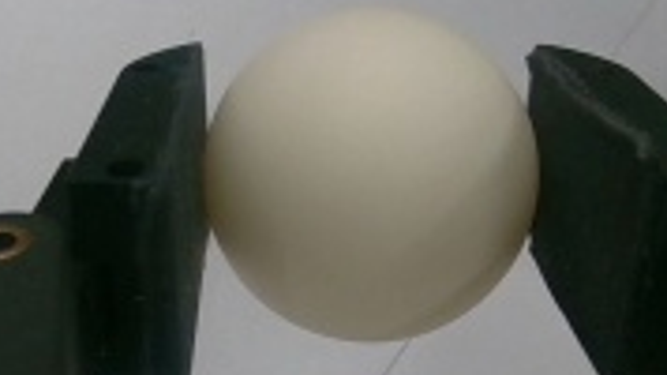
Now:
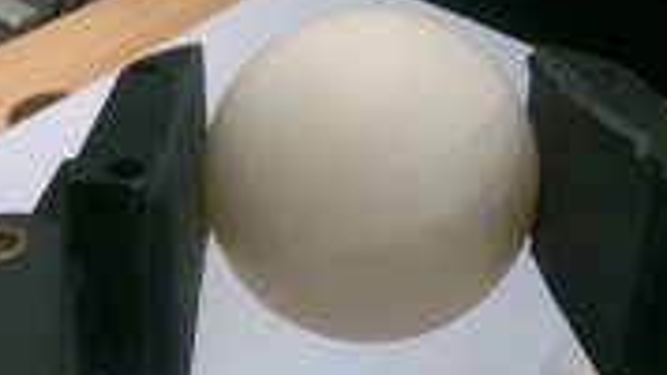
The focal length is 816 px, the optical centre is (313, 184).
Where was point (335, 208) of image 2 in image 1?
moved
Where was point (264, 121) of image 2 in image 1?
moved
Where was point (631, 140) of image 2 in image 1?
on the gripper
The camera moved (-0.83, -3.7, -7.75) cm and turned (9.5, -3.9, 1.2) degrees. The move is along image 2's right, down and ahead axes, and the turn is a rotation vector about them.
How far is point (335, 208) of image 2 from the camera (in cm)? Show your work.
In image 1: it moved, so can't triangulate
Depth by eye ~ 10.0 cm
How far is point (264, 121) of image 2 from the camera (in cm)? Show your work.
In image 1: it moved, so can't triangulate
Depth by eye ~ 10.4 cm
